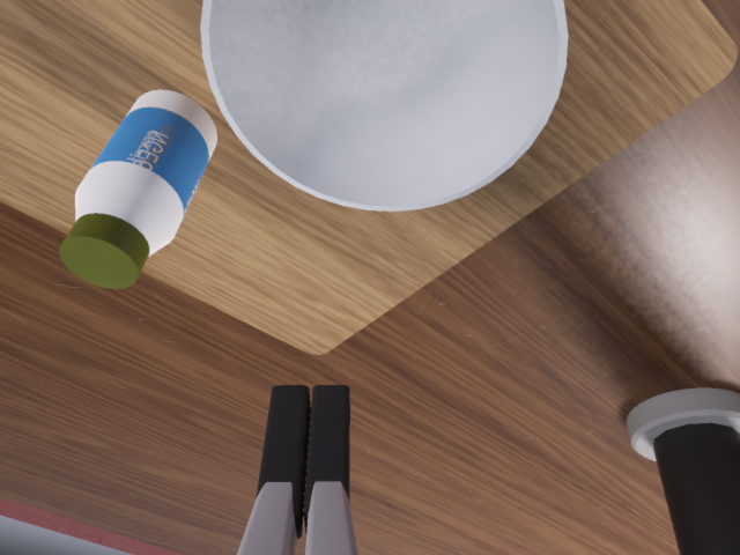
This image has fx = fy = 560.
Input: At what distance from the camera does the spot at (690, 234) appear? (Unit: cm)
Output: 30.2 centimeters
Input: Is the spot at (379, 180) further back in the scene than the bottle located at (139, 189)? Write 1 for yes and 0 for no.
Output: 1
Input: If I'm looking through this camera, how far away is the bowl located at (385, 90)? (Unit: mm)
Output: 251 millimeters
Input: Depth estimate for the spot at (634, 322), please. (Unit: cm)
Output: 36.2 centimeters
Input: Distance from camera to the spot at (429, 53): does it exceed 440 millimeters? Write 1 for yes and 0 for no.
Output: 0
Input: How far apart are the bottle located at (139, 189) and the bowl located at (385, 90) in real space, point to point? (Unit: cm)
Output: 11.3 centimeters
